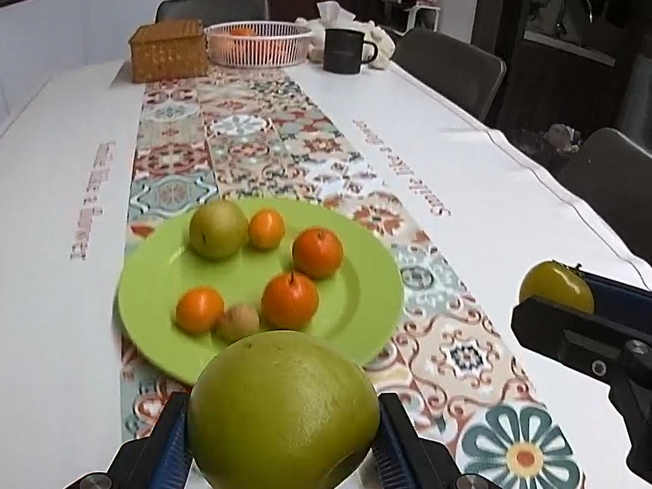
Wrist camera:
With the gripper camera view in mind, would the green apple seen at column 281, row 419 be wider than 3 inches?
no
How does the green apple compare with the green plate seen at column 356, row 317 in distance from the camera? Answer farther or closer.
closer
If the green apple seen at column 281, row 419 marks the destination, how far should the black mug seen at column 341, row 42 travel left/right, up/down and forward/back as the camera sees it? [inches] A rough figure will do.
left: 5 inches / down: 22 inches / back: 28 inches
Considering only the vertical axis of the image, is the green plate seen at column 356, row 317 down or up from the black mug?
down
